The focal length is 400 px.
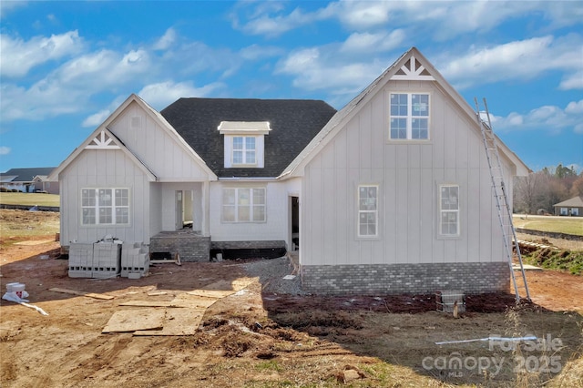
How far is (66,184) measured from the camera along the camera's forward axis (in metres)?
17.6

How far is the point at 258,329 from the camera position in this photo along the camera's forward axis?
355 inches

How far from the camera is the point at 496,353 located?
7.59m

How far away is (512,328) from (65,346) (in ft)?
32.1

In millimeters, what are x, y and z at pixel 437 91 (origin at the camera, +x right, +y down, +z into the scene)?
(4662, -3268, 12656)

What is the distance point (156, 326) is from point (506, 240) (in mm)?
10617

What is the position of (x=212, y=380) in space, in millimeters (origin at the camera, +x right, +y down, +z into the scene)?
(-1279, 3023, 6441)

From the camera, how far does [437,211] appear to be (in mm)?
12586

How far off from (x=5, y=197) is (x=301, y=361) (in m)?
64.9

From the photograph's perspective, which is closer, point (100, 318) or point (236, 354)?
point (236, 354)

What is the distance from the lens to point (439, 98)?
12.6m

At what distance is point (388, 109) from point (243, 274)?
26.4 ft

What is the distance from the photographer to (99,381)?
6516mm

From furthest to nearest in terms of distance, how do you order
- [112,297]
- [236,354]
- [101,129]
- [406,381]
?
1. [101,129]
2. [112,297]
3. [236,354]
4. [406,381]

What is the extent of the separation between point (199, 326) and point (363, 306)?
15.0 ft

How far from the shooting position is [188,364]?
279 inches

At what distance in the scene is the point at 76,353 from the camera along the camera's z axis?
7695mm

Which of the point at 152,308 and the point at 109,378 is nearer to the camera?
the point at 109,378

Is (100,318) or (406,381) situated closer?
(406,381)

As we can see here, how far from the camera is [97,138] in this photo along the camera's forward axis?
17.4 metres

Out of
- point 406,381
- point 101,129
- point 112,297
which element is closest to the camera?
point 406,381

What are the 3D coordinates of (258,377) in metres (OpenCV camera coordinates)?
(-0.55, 3.01, 6.52)

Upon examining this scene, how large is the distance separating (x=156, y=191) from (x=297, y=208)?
285 inches
